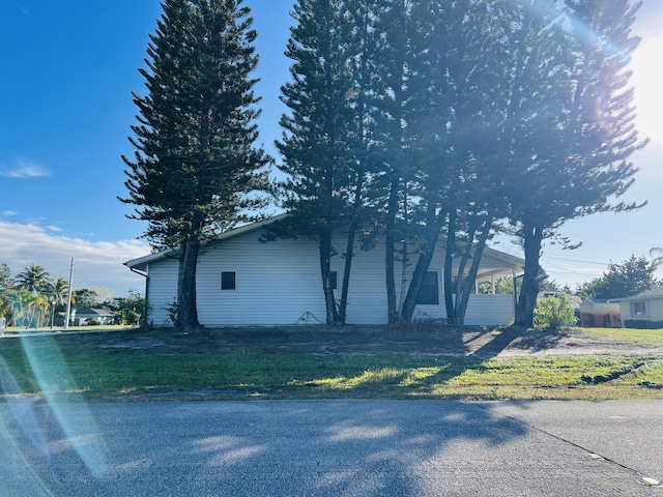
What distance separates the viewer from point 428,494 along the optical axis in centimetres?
362

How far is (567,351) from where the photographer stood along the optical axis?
1388 centimetres

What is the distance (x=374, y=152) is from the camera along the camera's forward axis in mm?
16312

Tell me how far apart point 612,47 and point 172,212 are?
17.2 meters

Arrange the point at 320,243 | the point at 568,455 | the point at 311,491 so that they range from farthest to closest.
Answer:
1. the point at 320,243
2. the point at 568,455
3. the point at 311,491

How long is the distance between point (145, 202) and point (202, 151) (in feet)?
9.54

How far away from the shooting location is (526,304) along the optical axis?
18.9 meters

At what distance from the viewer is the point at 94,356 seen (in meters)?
12.8

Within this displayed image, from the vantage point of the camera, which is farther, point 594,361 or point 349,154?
point 349,154

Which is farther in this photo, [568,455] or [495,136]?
[495,136]

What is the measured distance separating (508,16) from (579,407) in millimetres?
15174

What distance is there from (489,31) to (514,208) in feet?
20.3

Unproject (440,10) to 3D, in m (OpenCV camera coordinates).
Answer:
(3.58, -7.80, 16.05)

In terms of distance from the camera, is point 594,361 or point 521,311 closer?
point 594,361

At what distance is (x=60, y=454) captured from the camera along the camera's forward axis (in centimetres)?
453

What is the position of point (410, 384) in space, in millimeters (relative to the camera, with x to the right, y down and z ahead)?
(1431, 2460, 8836)

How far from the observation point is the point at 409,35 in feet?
54.0

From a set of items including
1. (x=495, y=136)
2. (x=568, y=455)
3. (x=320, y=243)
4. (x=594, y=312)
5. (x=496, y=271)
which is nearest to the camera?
(x=568, y=455)

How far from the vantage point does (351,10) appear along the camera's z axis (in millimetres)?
17828

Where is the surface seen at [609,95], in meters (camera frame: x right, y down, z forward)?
(10.36, -5.69, 18.23)

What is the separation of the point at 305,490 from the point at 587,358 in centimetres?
1090

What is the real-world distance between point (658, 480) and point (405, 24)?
15757 millimetres

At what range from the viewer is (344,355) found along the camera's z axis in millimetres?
12508
